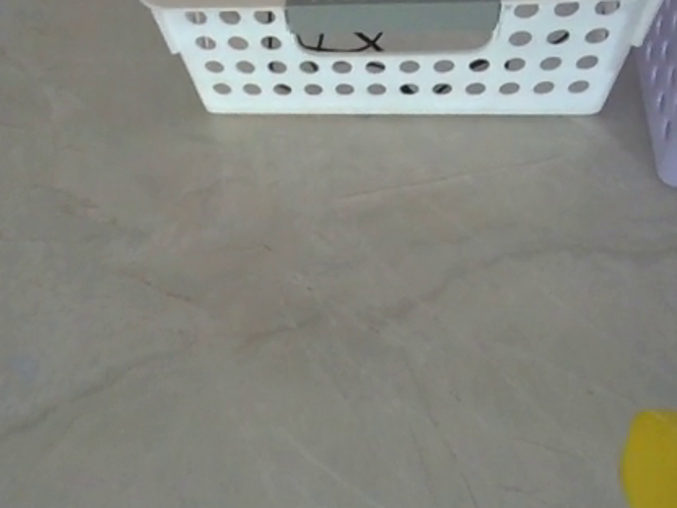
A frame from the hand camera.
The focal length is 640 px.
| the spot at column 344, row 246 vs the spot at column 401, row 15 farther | the spot at column 344, row 246 |
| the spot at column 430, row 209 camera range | 11.2 in |
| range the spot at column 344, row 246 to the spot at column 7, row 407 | 6.0 in |
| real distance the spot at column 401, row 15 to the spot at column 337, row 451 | 6.4 in |
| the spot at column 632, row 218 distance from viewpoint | 10.7 in |
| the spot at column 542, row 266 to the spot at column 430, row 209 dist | 2.0 in |
